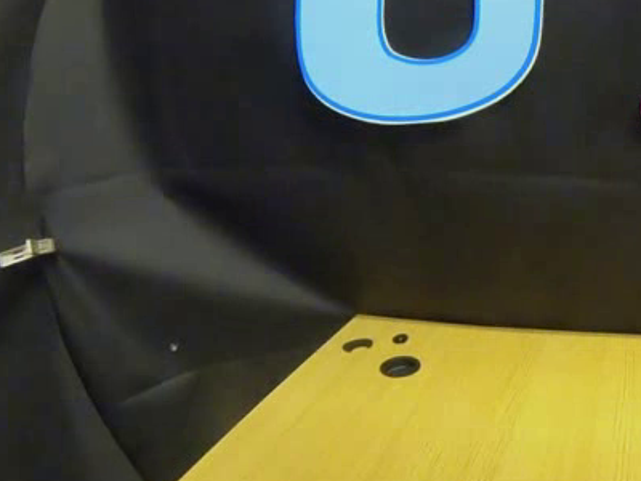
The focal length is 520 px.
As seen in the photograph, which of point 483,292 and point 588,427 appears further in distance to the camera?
point 483,292

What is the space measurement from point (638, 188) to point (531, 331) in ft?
0.898

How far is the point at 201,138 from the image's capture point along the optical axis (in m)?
0.732

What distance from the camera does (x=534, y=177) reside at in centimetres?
52.1

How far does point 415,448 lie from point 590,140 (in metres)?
0.404

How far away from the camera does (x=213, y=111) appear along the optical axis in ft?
2.320

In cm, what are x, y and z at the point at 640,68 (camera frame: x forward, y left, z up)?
(41.6, -29.7, 20.8)

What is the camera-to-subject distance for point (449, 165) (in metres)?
0.568

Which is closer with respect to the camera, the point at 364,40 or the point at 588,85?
the point at 588,85

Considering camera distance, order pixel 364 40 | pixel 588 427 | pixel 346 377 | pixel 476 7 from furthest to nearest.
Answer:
pixel 346 377
pixel 364 40
pixel 476 7
pixel 588 427

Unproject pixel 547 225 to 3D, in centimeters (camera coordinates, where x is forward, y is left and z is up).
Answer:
(53.7, -25.4, 2.1)

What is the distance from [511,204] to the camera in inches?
21.59

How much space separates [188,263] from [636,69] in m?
0.664

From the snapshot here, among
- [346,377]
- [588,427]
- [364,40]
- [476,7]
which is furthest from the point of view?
[346,377]

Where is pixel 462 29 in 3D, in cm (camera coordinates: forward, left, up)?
(50.2, -12.8, 25.8)

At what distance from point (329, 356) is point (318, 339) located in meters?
0.095

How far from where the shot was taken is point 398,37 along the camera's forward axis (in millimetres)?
543

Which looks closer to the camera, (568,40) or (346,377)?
(568,40)

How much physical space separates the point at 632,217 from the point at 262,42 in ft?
1.727

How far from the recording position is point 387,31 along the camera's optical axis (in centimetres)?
54.8

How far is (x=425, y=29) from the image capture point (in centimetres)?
52.5

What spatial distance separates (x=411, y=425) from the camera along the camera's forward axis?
0.506m

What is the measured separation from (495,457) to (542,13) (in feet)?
1.672
